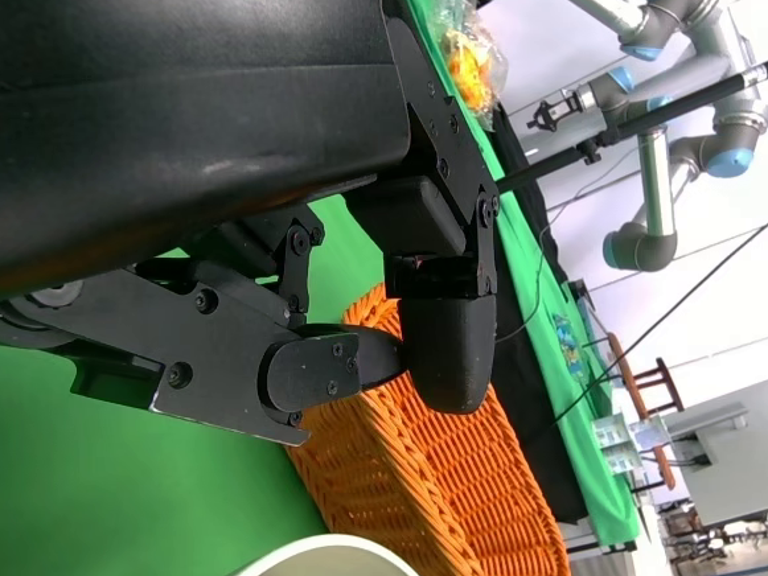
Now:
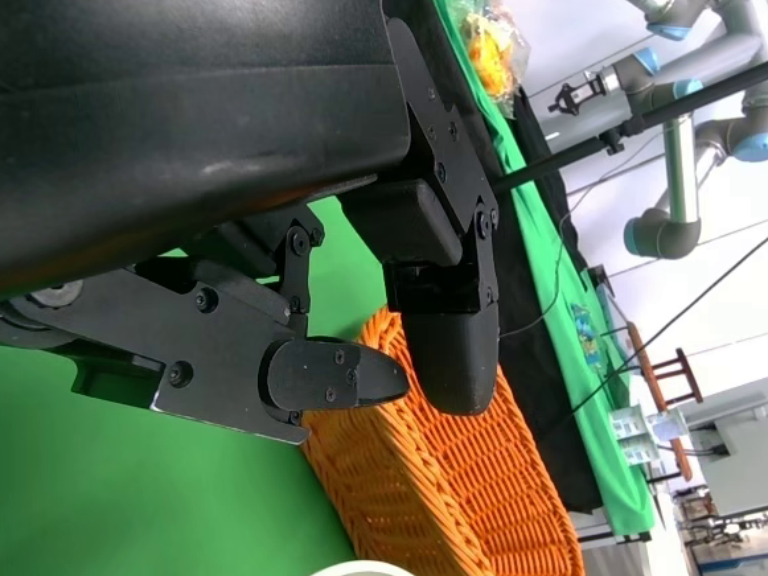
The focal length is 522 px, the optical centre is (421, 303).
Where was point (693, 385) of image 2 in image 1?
[674, 394]
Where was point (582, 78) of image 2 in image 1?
[559, 96]
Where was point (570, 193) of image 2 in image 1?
[548, 209]
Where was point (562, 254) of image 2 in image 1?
[543, 264]
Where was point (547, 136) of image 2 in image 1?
[526, 152]
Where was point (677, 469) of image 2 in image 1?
[660, 478]
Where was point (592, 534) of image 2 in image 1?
[578, 545]
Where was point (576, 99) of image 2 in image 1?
[554, 116]
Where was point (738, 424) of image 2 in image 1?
[718, 434]
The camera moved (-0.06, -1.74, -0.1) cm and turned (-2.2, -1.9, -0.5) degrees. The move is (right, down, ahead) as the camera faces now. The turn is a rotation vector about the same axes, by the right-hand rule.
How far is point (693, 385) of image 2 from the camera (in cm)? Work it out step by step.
Match in image 1: (674, 394)
Lens distortion: small
Without the rotation = (674, 394) rotated by (2.2, 1.9, 0.5) degrees = (693, 377)
Disparity in y = 377 − 385 = -8 px, too small to triangulate
Estimated depth ≈ 108.2 cm
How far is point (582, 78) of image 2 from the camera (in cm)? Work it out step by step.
Match in image 1: (559, 96)
Lens distortion: small
Without the rotation = (559, 96) rotated by (2.2, 1.9, 0.5) degrees = (582, 72)
Disparity in y = 72 − 78 = -6 px, too small to triangulate
Estimated depth ≈ 129.9 cm
